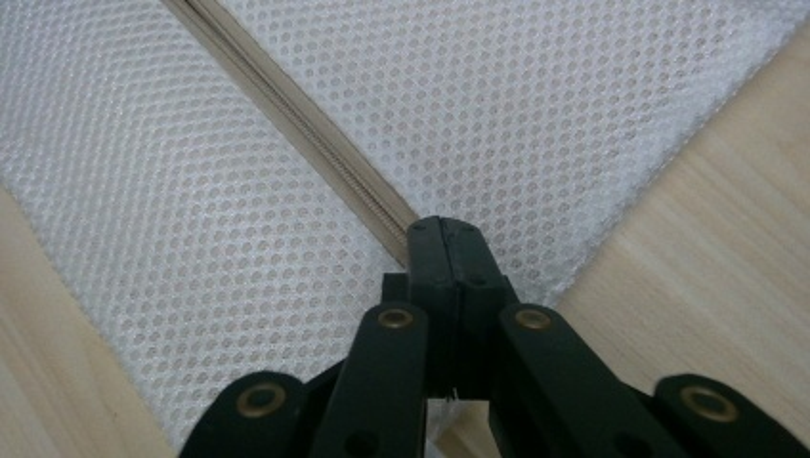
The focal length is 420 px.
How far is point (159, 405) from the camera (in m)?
0.11
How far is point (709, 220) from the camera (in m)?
0.11
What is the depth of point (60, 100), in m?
0.13
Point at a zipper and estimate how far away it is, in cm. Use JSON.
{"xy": [287, 105], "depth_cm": 12.5}
